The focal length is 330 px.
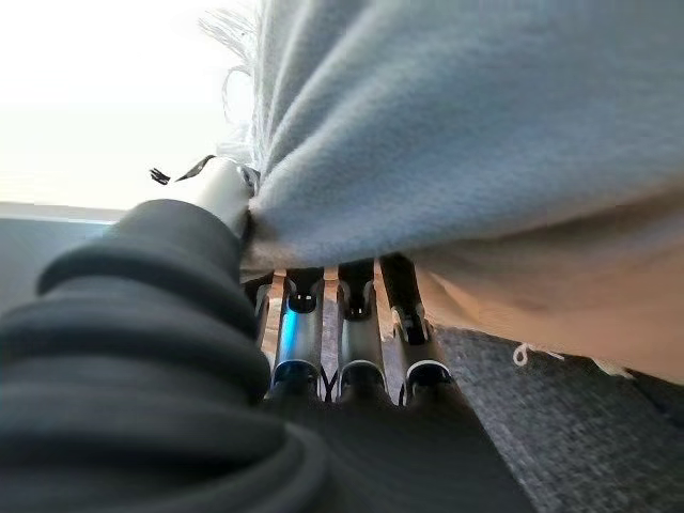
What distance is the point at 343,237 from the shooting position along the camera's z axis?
83 mm

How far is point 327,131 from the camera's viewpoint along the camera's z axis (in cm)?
7.6

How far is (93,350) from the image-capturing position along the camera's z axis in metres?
0.047

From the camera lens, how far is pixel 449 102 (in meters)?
0.066

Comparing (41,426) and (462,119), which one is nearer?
(41,426)

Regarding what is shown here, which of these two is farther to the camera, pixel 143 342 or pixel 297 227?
pixel 297 227

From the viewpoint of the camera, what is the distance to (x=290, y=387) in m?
0.082

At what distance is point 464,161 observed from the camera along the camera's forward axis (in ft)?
0.226

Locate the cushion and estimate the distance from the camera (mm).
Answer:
[469,139], 67 mm

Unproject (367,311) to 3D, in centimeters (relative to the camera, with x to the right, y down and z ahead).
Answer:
(1.6, 2.5, 10.9)

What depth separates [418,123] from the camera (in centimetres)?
6.8

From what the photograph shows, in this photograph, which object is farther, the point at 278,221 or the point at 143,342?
the point at 278,221

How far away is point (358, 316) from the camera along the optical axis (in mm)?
108

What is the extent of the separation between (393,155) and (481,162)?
0.017 m

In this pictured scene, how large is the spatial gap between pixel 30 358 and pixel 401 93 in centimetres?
7.5

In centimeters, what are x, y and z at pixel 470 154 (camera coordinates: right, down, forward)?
(3.1, -1.6, 6.8)

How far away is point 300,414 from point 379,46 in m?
0.074

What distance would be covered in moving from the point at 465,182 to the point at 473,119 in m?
0.012
